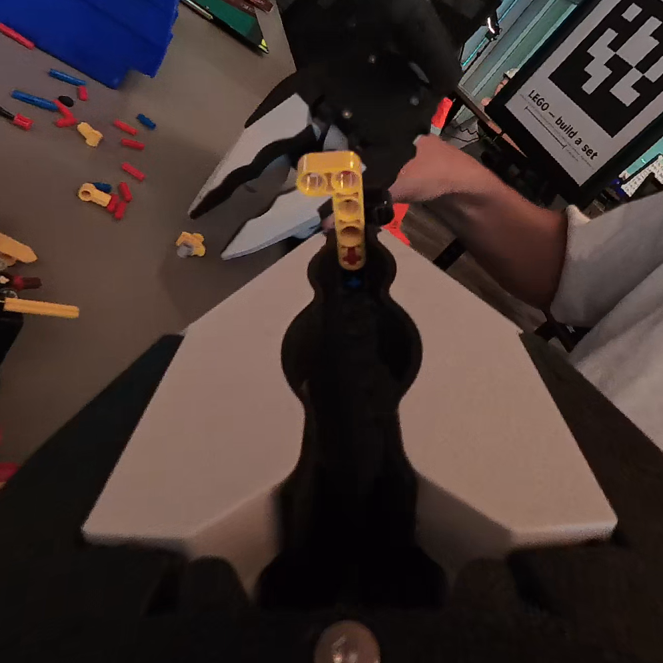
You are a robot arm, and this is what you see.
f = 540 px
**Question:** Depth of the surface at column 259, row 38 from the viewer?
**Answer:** 0.815 m

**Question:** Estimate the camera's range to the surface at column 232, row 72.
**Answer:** 0.632 m

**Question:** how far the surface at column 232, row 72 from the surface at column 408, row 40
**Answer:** 0.441 m

